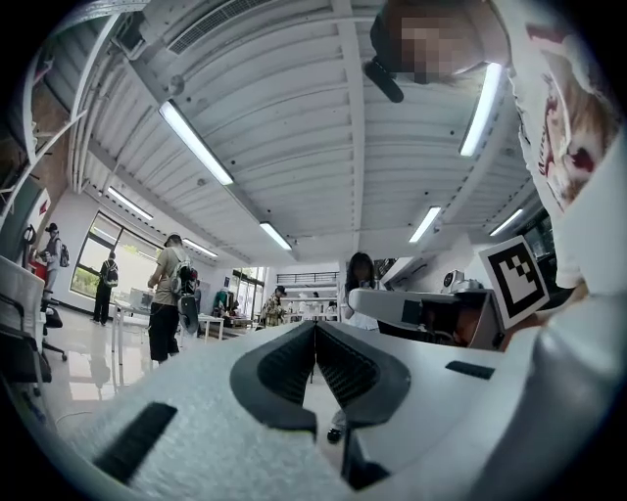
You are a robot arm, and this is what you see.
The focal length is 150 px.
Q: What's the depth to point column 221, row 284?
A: Approximately 5.66 m.
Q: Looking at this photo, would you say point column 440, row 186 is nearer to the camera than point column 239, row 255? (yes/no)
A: Yes.
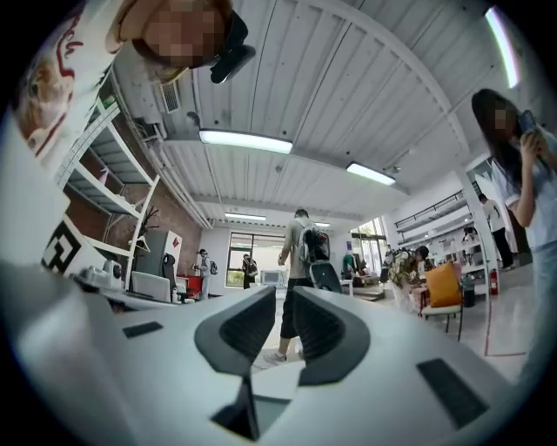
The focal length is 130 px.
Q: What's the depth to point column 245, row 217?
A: Approximately 3.79 m.
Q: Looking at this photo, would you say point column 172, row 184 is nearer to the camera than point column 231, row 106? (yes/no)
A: No.
